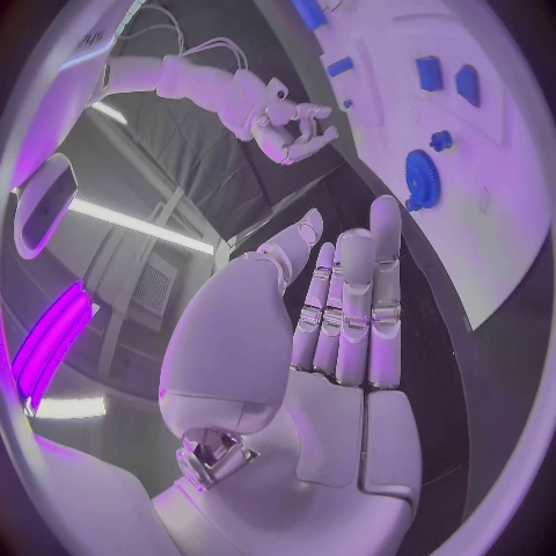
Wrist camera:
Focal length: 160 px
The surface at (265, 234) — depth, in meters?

1.283 m

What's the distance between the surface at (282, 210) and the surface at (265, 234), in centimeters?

21.6 cm

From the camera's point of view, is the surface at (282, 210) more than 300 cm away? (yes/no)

No

